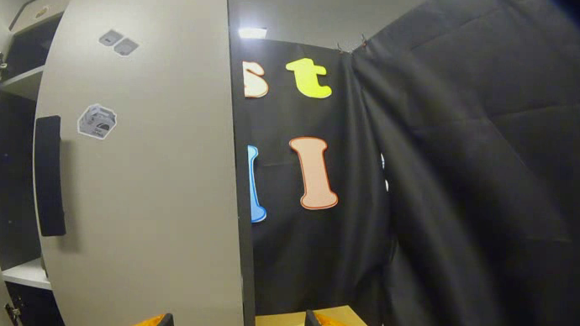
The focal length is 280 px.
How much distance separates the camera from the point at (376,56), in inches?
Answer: Roughly 47.6 in from the viewpoint.
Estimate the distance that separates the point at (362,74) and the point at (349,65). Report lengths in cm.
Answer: About 13.2 cm.
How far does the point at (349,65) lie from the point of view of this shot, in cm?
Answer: I'd estimate 140.3 cm.
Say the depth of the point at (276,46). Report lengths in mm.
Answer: 1338 mm or so.
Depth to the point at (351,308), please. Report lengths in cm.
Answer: Estimated at 98.5 cm.
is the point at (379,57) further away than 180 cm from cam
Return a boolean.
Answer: False
